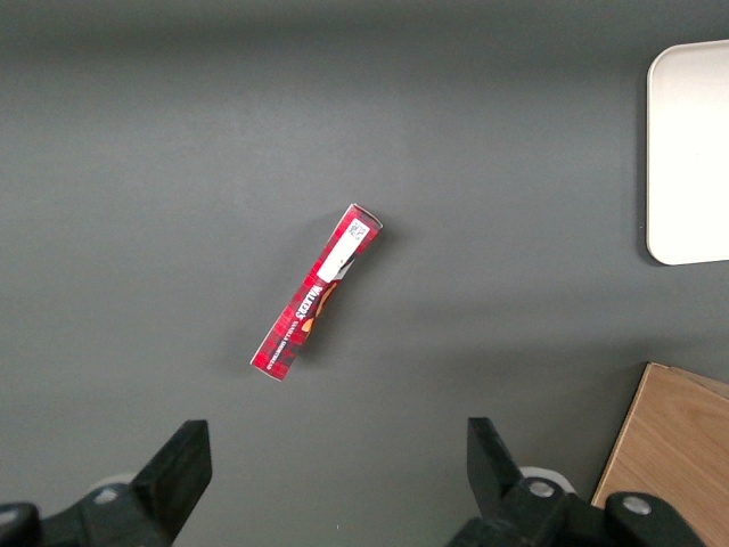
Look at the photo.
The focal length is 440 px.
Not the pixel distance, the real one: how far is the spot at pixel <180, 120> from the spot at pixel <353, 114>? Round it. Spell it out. twenty-one centimetres
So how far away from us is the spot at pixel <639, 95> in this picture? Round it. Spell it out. fifty-four centimetres
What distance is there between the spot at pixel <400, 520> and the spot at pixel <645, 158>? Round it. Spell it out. fifty-eight centimetres
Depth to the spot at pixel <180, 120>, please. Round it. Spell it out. fifty-three centimetres
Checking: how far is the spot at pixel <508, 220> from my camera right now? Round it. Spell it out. fifty-six centimetres
